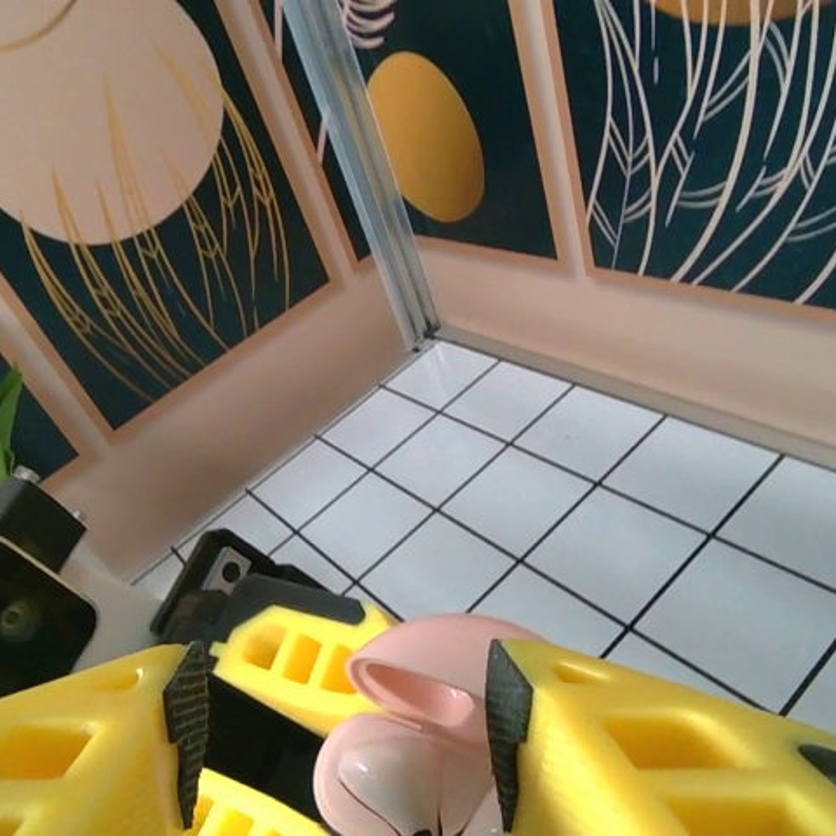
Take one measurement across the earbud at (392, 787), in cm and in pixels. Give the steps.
Physical size: about 1.6 cm
Edges: (345, 787), (439, 787)
Apparent size = 439 - 345 = 94 px
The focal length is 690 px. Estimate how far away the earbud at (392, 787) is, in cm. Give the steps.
Distance from the camera = focal length * physical size / apparent size = 690 * 1.6 / 94 = 11.7 cm
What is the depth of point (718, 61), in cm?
43.8
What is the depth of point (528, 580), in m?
0.537
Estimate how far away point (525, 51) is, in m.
0.547
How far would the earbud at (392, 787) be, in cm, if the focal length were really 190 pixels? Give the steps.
Distance from the camera = focal length * physical size / apparent size = 190 * 1.6 / 94 = 3.2 cm
